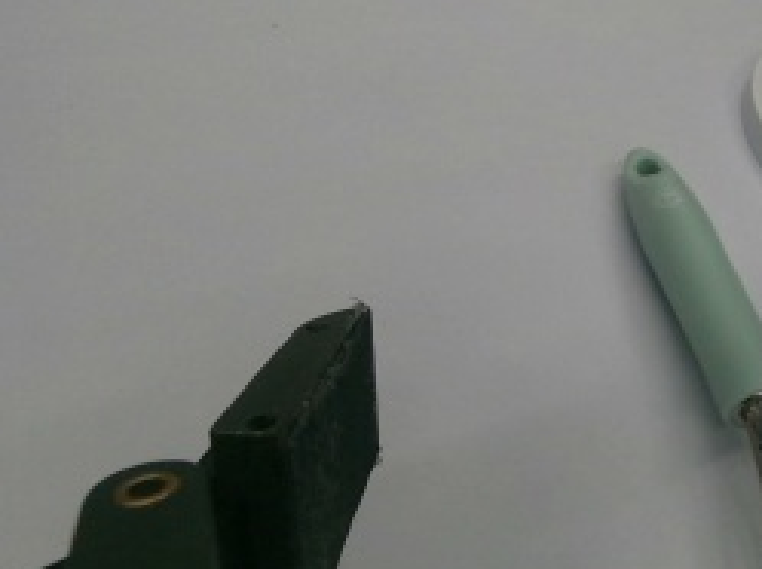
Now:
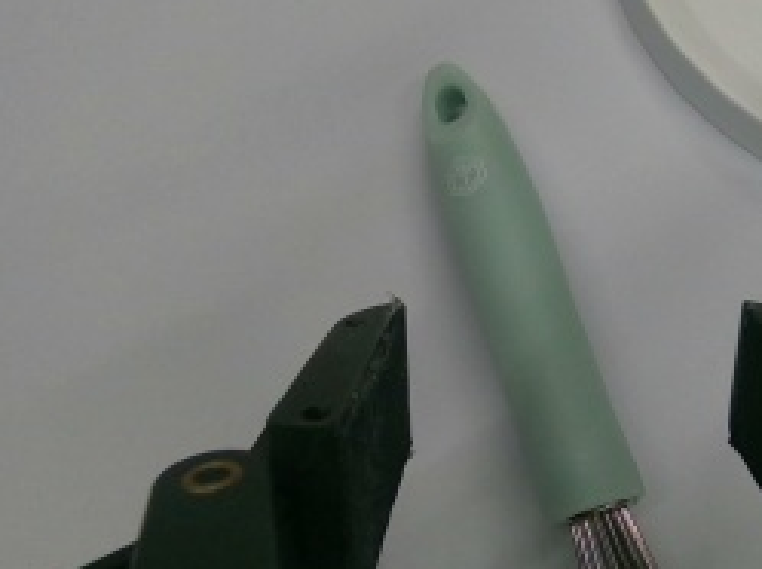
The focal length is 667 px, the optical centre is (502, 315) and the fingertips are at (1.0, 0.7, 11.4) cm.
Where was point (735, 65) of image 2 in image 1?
out of view
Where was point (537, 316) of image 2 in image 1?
[717, 280]
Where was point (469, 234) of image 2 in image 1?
[666, 232]
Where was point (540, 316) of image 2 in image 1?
[719, 280]
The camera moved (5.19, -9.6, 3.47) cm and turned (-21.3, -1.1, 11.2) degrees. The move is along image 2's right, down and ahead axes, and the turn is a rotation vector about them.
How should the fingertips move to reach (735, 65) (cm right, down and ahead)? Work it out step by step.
In image 1: out of view, so can't triangulate
Depth by eye ≈ 18.6 cm
Right of the camera = (x − centre x) × depth / focal length = (735 − 502) × 18.6 / 667 = 6.5 cm
Down from the camera = (y − centre y) × depth / focal length = (65 − 315) × 18.6 / 667 = -7.0 cm
Offset = (right, down, depth) − fingertips = (6.5, -7.0, 18.6) − (1.0, 0.7, 11.4) = (5.5, -7.7, 7.2) cm
Would the fingertips close on that exact spot? no
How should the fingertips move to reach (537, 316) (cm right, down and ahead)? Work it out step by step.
In image 1: (717, 280)
Lens distortion: small
With the camera's turn undone = (717, 280) rotated by (21.3, 1.1, -11.2) degrees = (717, -36)
Shift in y = -36 − 316 = -352 px
Pixels from centre = -36 − 315 = -351 px
Depth = (focal length × move down − pixels from centre × move ahead) / shift = (667 × (-9.6) − (-351) × 3.47) / (-352) = (-6403.2 − (-1217.97)) / (-352) = -5185.23 / (-352) = 14.7 cm
Right of the camera = (x − centre x) × depth / focal length = (537 − 502) × 14.7 / 667 = 0.8 cm
Down from the camera = (y − centre y) × depth / focal length = (316 − 315) × 14.7 / 667 = 0.0 cm
Offset = (right, down, depth) − fingertips = (0.8, 0.0, 14.7) − (1.0, 0.7, 11.4) = (-0.2, -0.7, 3.3) cm
Would the fingertips close on that exact spot? no
